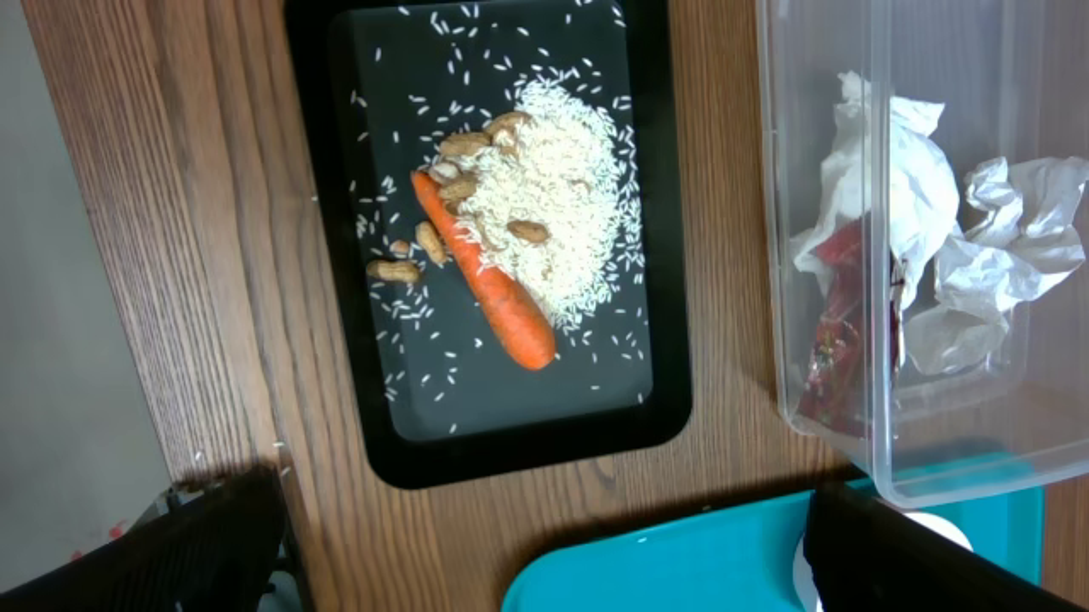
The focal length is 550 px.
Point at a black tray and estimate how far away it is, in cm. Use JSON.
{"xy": [516, 419], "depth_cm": 34.5}
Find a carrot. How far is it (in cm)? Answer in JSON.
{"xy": [519, 325], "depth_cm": 31.1}
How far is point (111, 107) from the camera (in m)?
0.278
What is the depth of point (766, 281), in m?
0.358
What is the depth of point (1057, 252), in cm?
31.5
